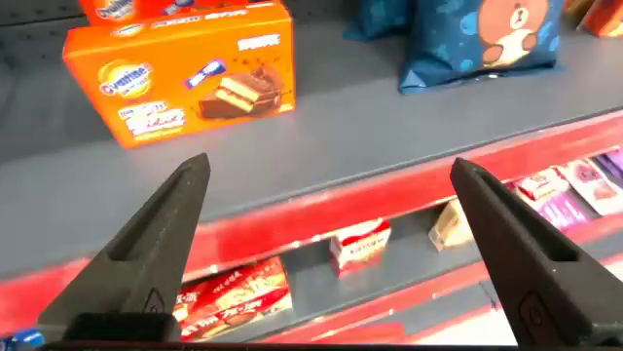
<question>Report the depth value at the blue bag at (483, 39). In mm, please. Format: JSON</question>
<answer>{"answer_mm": 321}</answer>
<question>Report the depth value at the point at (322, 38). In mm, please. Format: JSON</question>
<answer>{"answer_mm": 444}</answer>
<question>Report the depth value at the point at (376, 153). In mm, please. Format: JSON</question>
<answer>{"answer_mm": 306}</answer>
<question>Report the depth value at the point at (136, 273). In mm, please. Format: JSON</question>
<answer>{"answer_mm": 71}</answer>
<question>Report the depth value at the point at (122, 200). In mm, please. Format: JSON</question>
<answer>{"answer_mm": 276}</answer>
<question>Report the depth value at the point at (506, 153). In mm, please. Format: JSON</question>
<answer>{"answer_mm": 316}</answer>
